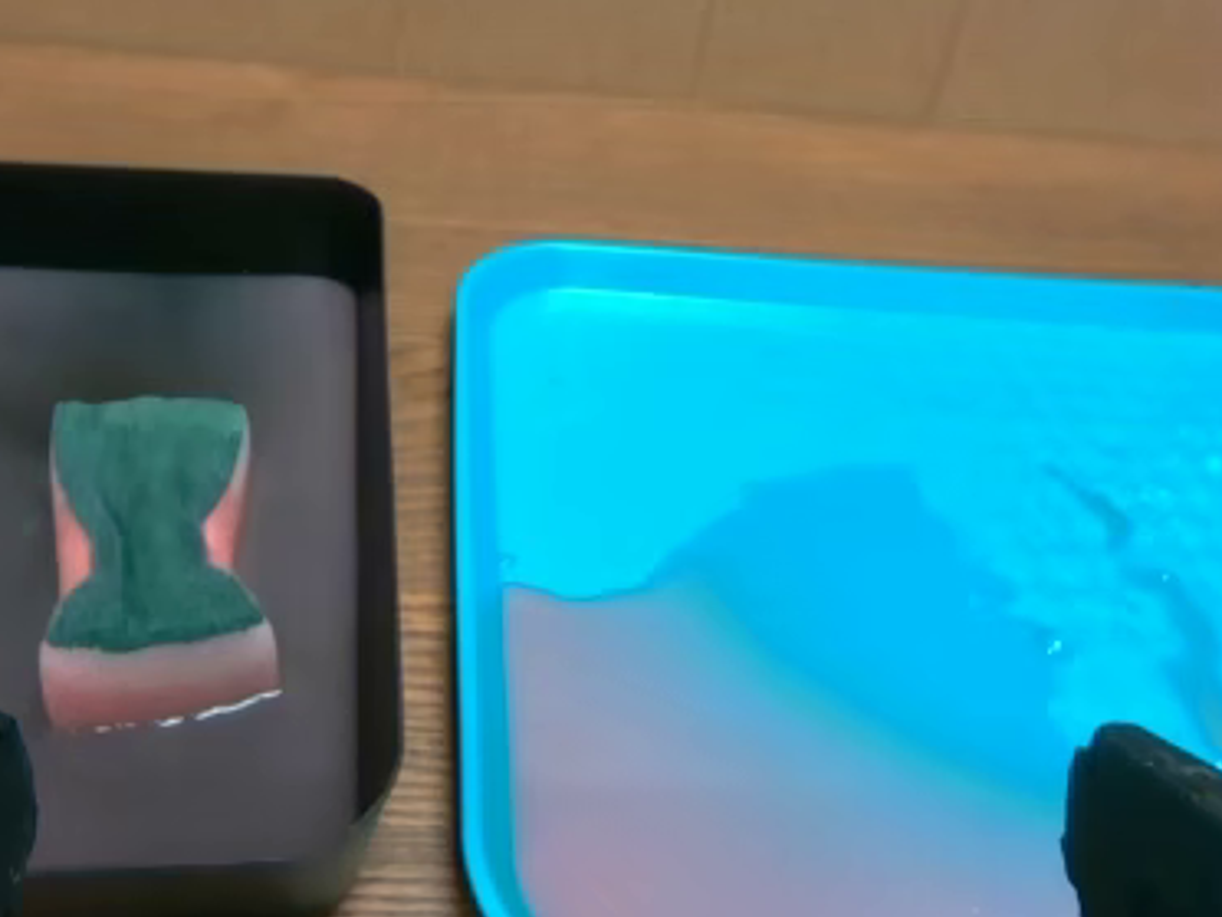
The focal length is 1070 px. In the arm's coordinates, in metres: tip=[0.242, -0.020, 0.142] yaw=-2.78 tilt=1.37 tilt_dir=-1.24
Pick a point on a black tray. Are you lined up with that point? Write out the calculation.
Black tray: at (90, 192)
Where the gripper would land if lowered vertically: below the image
Offset right in the image ≈ -0.152 m
Offset up in the image ≈ 0.293 m
Image right, in the arm's axes = (cos(yaw), sin(yaw)) = (cos(-2.78), sin(-2.78)) = (-0.935, -0.354)
Image up, in the arm's axes = (-sin(yaw), cos(yaw)) = (0.354, -0.935)
Move = offset right · image right + offset up · image up = -0.152 · (-0.935, -0.354) + 0.293 · (0.354, -0.935) = (0.246, -0.220) m
New position = tip + move = (0.242, -0.020) + (0.246, -0.220) = (0.488, -0.240) m
Distance to move = √(0.246² + (-0.220)²) = 0.330 m
Lined up (within 0.02 m)? 0.330 ≥ 0.02, so no
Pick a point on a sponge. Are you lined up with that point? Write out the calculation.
Sponge: at (156, 557)
Where the gripper would land if lowered vertically: below the image
Offset right in the image ≈ -0.082 m
Offset up in the image ≈ 0.130 m
Image right, in the arm's axes = (cos(yaw), sin(yaw)) = (cos(-2.78), sin(-2.78)) = (-0.935, -0.354)
Image up, in the arm's axes = (-sin(yaw), cos(yaw)) = (0.354, -0.935)
Move = offset right · image right + offset up · image up = -0.082 · (-0.935, -0.354) + 0.130 · (0.354, -0.935) = (0.123, -0.093) m
New position = tip + move = (0.242, -0.020) + (0.123, -0.093) = (0.365, -0.113) m
Distance to move = √(0.123² + (-0.093)²) = 0.154 m
Lined up (within 0.02 m)? 0.154 ≥ 0.02, so no
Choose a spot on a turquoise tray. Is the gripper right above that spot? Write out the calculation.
Turquoise tray: at (816, 425)
Where the gripper would land if lowered vertically: below the image
Offset right in the image ≈ 0.116 m
Offset up in the image ≈ 0.245 m
Image right, in the arm's axes = (cos(yaw), sin(yaw)) = (cos(-2.78), sin(-2.78)) = (-0.935, -0.354)
Image up, in the arm's axes = (-sin(yaw), cos(yaw)) = (0.354, -0.935)
Move = offset right · image right + offset up · image up = 0.116 · (-0.935, -0.354) + 0.245 · (0.354, -0.935) = (-0.022, -0.270) m
New position = tip + move = (0.242, -0.020) + (-0.022, -0.270) = (0.220, -0.290) m
Distance to move = √((-0.022)² + (-0.270)²) = 0.271 m
Lined up (within 0.02 m)? 0.271 ≥ 0.02, so no
